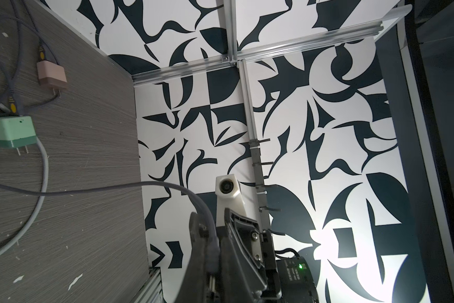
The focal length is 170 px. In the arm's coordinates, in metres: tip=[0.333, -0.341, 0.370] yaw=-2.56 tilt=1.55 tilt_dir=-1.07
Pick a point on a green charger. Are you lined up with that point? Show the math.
Green charger: at (13, 128)
Spot straight below the gripper: left of the image
Error right in the image ≈ -0.041 m (measured in the arm's xy plane; from this camera angle, the point appears right of the landing spot)
Error up in the image ≈ 0.197 m
Image right, in the arm's axes = (cos(yaw), sin(yaw)) = (cos(-2.56), sin(-2.56)) = (-0.836, -0.549)
Image up, in the arm's axes = (-sin(yaw), cos(yaw)) = (0.549, -0.836)
Move = error right × image right + error up × image up = -0.041 × (-0.836, -0.549) + 0.197 × (0.549, -0.836) = (0.142, -0.142) m
Target = tip + move = (0.333, -0.341) + (0.142, -0.142) = (0.475, -0.483) m
Length of the move = √(0.142² + (-0.142)²) = 0.201 m
Lined up (within 0.02 m)? 0.201 ≥ 0.02, so no
